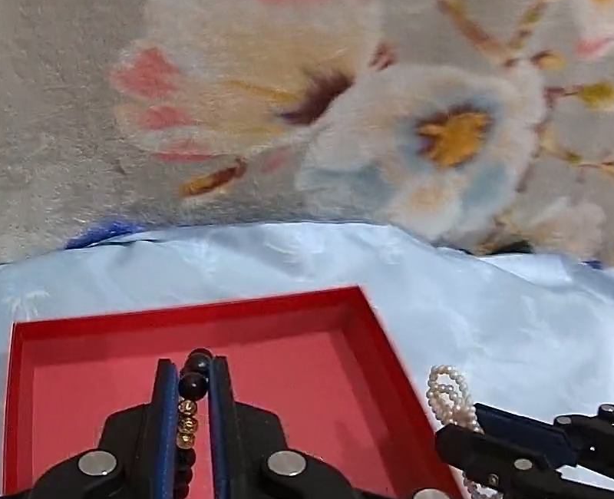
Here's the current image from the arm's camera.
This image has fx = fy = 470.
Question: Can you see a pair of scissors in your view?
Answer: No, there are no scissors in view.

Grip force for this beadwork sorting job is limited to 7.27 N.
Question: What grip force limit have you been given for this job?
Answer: The grip force limit is 7.27 N.

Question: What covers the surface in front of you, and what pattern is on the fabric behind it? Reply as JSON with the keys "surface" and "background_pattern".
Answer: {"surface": "pale blue cloth", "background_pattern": "flowers"}

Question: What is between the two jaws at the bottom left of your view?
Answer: A string of black and gold beads

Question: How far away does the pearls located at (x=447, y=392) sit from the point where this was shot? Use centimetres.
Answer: 21 centimeters

